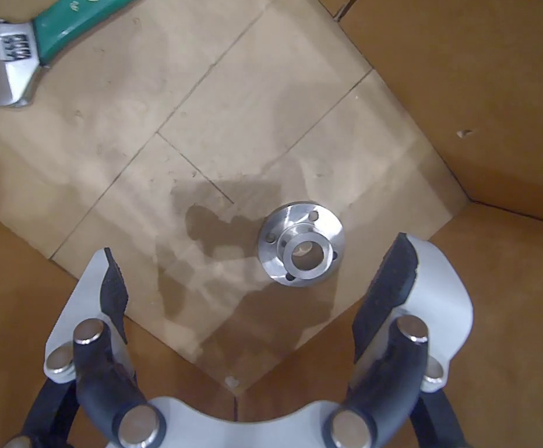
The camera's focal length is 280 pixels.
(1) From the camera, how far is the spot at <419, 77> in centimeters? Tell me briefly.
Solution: Close to 14.5 centimetres.
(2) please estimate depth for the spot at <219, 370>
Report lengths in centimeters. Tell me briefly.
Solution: Maybe 20.3 centimetres.
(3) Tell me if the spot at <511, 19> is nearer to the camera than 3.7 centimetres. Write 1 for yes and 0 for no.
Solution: 0
